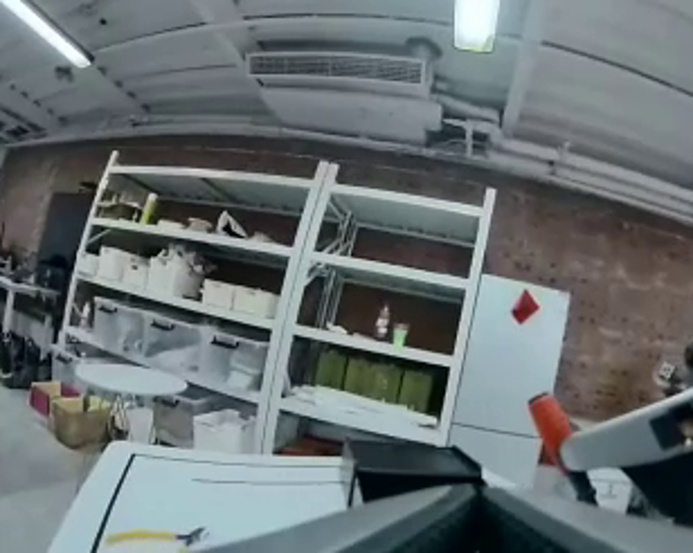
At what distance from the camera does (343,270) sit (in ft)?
7.376

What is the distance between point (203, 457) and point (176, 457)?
5.1cm

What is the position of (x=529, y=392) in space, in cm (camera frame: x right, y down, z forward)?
(96.5, 63.0, 157.3)

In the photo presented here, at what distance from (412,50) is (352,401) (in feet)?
6.485

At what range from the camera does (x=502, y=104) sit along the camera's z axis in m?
2.271

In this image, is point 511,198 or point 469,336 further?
point 511,198

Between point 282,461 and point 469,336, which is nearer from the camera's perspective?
point 282,461

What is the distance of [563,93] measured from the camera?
6.193 ft

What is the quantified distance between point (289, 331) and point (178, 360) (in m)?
0.772

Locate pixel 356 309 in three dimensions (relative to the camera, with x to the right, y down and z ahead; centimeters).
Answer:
(6.9, 23.7, 253.4)

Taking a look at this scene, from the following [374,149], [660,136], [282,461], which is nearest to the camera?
[282,461]

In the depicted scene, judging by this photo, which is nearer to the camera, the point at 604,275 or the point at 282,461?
the point at 282,461

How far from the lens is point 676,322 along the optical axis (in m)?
1.833

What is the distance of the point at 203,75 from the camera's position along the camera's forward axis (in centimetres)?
308.3

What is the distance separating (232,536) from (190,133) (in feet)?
12.825

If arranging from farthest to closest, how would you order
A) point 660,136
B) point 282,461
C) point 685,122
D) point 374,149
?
1. point 374,149
2. point 660,136
3. point 685,122
4. point 282,461

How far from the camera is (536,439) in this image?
1507 mm

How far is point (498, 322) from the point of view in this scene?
170.2cm

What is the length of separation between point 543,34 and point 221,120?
2821mm

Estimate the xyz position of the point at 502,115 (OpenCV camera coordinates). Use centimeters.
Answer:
(108.7, -125.4, 227.6)

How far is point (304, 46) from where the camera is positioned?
2412mm

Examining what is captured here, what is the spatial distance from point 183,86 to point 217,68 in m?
0.637

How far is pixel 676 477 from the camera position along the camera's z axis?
116 millimetres
